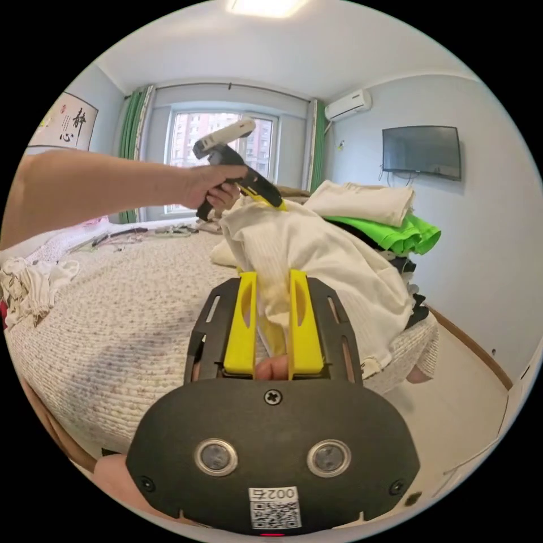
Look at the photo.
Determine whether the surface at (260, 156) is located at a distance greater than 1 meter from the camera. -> yep
